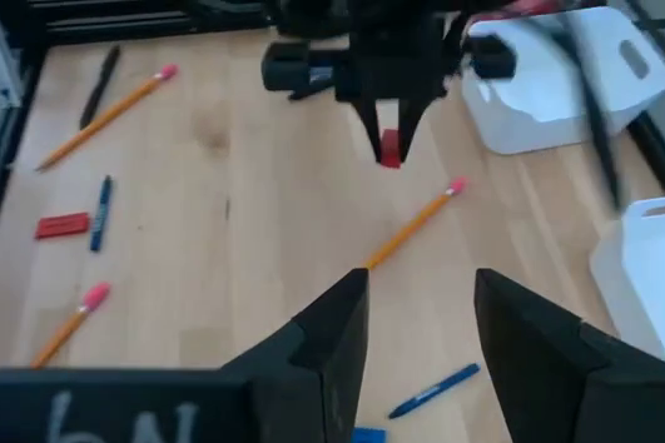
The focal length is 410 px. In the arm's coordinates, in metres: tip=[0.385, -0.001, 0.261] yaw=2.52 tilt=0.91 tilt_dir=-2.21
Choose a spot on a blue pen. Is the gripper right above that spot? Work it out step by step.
Blue pen: at (471, 369)
Going straight down, the gripper lands at: (388, 414)
Error right in the image: about 0.074 m
Error up in the image: about 0.036 m
Image right, in the arm's axes = (cos(yaw), sin(yaw)) = (cos(2.52), sin(2.52)) = (-0.813, 0.582)
Image up, in the arm's axes = (-sin(yaw), cos(yaw)) = (-0.582, -0.813)
Move = error right * image right + error up * image up = 0.074 * (-0.813, 0.582) + 0.036 * (-0.582, -0.813) = (-0.081, 0.014) m
Target = tip + move = (0.385, -0.001) + (-0.081, 0.014) = (0.304, 0.013) m
Length of the move = sqrt((-0.081)^2 + 0.014^2) = 0.082 m
Lined up (within 0.02 m)? 0.082 >= 0.02, so no
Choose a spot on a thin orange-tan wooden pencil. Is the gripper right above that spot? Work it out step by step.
Thin orange-tan wooden pencil: at (382, 254)
Going straight down, the gripper lands at: (388, 414)
Error right in the image: about -0.005 m
Error up in the image: about 0.144 m
Image right, in the arm's axes = (cos(yaw), sin(yaw)) = (cos(2.52), sin(2.52)) = (-0.813, 0.582)
Image up, in the arm's axes = (-sin(yaw), cos(yaw)) = (-0.582, -0.813)
Move = error right * image right + error up * image up = -0.005 * (-0.813, 0.582) + 0.144 * (-0.582, -0.813) = (-0.080, -0.120) m
Target = tip + move = (0.385, -0.001) + (-0.080, -0.120) = (0.305, -0.121) m
Length of the move = sqrt((-0.080)^2 + (-0.120)^2) = 0.144 m
Lined up (within 0.02 m)? 0.144 >= 0.02, so no
